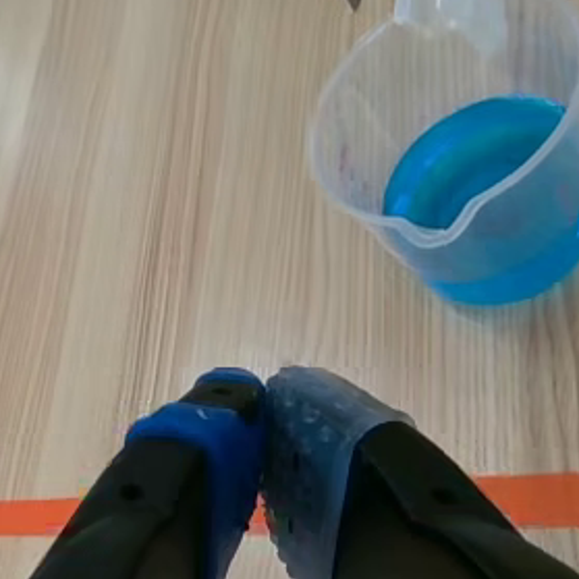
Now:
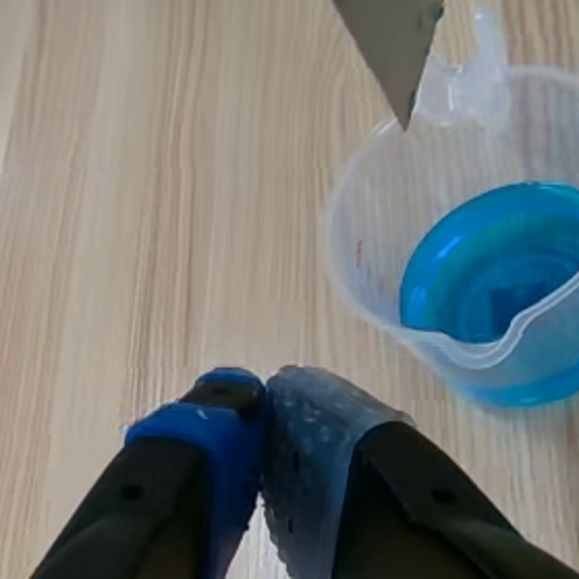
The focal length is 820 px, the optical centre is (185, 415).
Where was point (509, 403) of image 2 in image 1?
[478, 302]
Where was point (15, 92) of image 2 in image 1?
[47, 18]
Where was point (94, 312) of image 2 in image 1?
[110, 224]
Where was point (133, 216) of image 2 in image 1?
[151, 136]
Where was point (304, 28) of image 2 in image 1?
out of view
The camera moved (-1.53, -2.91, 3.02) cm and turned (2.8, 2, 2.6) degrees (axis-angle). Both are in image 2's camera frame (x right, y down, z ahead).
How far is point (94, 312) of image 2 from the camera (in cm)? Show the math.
In image 1: (110, 224)
Lens distortion: small
Without the rotation = (110, 224) rotated by (-2.8, -2, -2.6) degrees = (74, 269)
Shift in y = 269 - 312 = -43 px
Pixels from centre = 269 - 415 = -146 px
Depth = (focal length · move down - pixels from centre · move ahead) / shift = (820 · (-2.91) - (-146) · 3.02) / (-43) = (-2386.2 - (-440.92)) / (-43) = -1945.28 / (-43) = 45.2 cm
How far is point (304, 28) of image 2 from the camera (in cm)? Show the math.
In image 1: out of view, so can't triangulate
Estimated depth ≈ 43.6 cm
